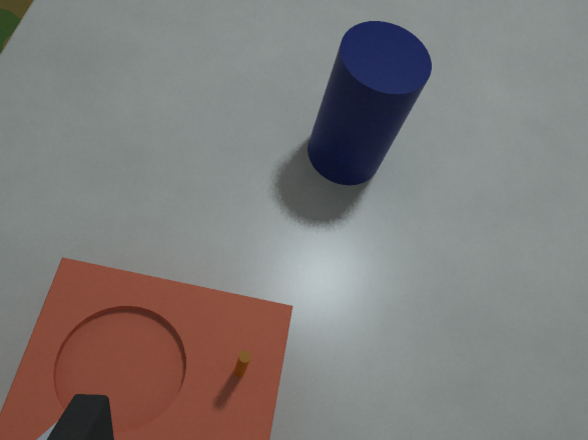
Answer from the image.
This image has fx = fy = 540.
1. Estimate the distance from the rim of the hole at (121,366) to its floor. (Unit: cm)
0.4 cm
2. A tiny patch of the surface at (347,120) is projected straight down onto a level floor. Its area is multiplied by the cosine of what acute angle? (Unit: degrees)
90 degrees
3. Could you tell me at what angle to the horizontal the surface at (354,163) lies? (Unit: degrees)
90 degrees
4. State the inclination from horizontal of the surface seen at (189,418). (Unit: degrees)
0 degrees
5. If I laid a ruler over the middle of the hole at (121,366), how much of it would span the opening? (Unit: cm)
4.6 cm
